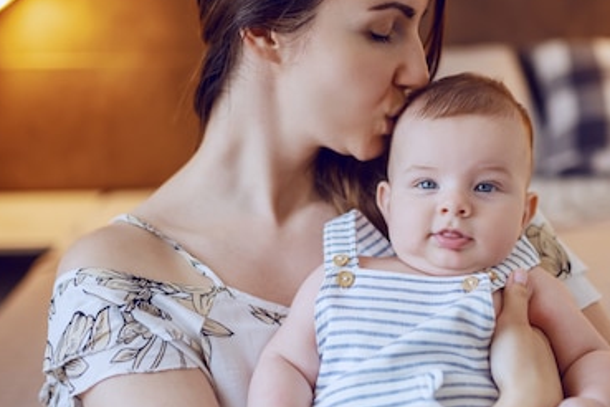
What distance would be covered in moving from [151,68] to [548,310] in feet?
6.88

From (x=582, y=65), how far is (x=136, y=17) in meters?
1.35

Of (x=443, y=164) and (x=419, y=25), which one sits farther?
(x=419, y=25)

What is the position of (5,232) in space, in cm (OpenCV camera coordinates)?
(-83, 8, 270)

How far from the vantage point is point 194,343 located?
41.5 inches

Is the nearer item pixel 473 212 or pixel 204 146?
pixel 473 212

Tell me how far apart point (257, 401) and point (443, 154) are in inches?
13.3

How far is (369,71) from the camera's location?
113cm

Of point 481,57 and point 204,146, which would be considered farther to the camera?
point 481,57

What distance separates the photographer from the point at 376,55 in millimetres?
1129

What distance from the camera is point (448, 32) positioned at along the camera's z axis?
295 cm

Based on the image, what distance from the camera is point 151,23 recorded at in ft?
9.54

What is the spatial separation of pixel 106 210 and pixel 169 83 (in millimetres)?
442

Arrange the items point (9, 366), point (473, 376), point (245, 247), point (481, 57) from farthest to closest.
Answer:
point (481, 57) → point (9, 366) → point (245, 247) → point (473, 376)

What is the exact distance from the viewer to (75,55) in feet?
9.59

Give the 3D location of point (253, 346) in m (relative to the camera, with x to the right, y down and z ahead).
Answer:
(-0.06, 0.16, 1.08)

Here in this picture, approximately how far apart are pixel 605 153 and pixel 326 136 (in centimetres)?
168

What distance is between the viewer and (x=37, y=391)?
188 cm

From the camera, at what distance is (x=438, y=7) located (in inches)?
52.2

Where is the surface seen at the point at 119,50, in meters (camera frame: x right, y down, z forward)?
(-0.56, -0.46, 2.92)

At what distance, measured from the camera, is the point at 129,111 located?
9.75 ft

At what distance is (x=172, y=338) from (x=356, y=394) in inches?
8.4

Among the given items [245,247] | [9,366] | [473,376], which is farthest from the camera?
[9,366]
